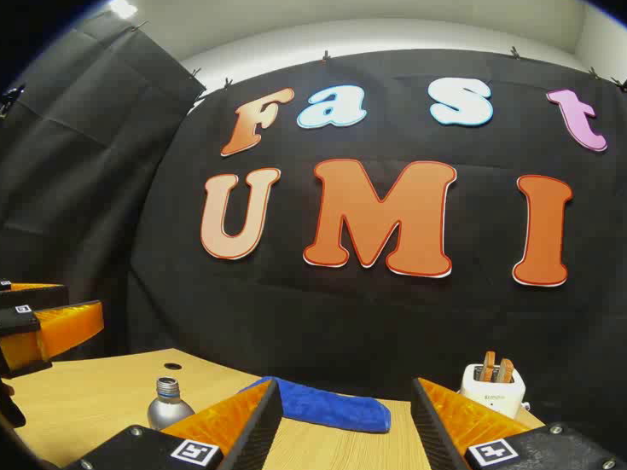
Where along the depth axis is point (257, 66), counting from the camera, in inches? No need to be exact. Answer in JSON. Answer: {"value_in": 46}
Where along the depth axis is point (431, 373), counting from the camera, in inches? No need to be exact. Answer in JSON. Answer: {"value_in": 21}
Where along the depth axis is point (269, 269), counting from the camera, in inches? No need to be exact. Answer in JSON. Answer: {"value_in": 29}
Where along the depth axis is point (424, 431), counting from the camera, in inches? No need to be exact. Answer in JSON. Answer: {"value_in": 3}
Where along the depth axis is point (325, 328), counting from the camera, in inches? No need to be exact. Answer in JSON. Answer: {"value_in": 25}
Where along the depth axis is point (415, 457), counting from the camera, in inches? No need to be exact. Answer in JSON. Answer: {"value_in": 11}
